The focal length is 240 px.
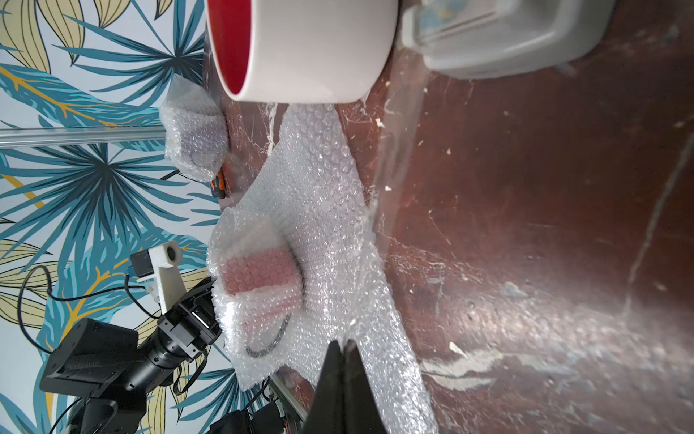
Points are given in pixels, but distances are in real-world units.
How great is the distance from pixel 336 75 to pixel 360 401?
0.449 ft

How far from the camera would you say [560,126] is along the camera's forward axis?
8.9 cm

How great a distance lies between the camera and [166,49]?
52.5 centimetres

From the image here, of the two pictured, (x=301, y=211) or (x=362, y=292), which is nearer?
(x=362, y=292)

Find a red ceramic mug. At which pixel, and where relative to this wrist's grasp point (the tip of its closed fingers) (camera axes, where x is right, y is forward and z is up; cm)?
[259, 272], offset (-9.7, 19.4, -1.4)

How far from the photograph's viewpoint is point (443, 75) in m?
0.121

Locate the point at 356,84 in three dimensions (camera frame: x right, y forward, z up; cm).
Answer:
(0.9, 14.5, 7.2)

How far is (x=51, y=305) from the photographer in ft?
1.994

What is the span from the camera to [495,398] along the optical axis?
132 millimetres

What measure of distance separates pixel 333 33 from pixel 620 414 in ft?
0.615

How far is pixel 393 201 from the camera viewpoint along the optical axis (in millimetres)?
164

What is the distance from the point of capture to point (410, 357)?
0.581ft

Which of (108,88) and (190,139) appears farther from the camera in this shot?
(108,88)

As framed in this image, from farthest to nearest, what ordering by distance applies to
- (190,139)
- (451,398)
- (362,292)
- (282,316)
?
1. (190,139)
2. (282,316)
3. (362,292)
4. (451,398)

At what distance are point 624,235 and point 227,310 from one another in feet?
0.946

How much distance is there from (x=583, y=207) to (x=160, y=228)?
3.061 feet

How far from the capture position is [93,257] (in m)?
0.663

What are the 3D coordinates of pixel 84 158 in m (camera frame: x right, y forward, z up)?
(-0.728, 0.689, 0.146)
